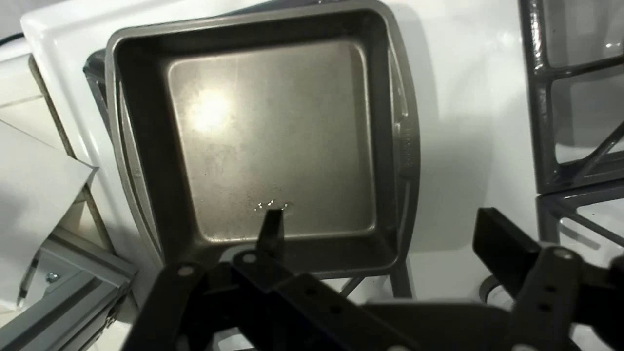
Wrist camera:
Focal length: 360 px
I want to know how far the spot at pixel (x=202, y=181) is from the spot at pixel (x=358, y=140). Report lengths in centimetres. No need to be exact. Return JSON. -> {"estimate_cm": 15}
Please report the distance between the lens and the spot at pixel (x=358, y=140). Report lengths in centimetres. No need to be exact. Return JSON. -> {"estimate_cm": 33}
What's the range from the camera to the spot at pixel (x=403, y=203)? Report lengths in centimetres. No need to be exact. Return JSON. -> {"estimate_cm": 29}
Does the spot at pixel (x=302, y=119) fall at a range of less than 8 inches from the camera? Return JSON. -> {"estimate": false}
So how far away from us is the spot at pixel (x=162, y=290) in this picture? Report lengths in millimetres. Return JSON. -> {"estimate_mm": 99}
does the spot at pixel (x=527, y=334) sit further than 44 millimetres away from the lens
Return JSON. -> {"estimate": true}
